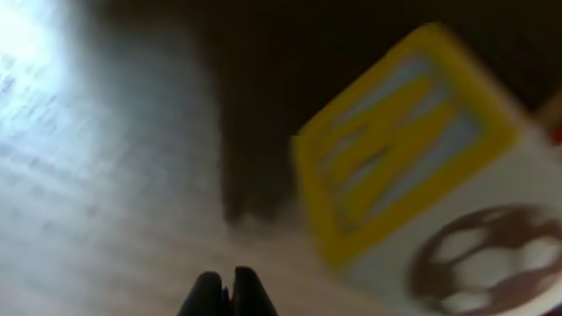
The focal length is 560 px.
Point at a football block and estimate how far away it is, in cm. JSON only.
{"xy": [464, 227], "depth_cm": 6.9}
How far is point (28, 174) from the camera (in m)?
0.10
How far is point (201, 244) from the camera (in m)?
0.11
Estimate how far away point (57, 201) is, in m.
0.10
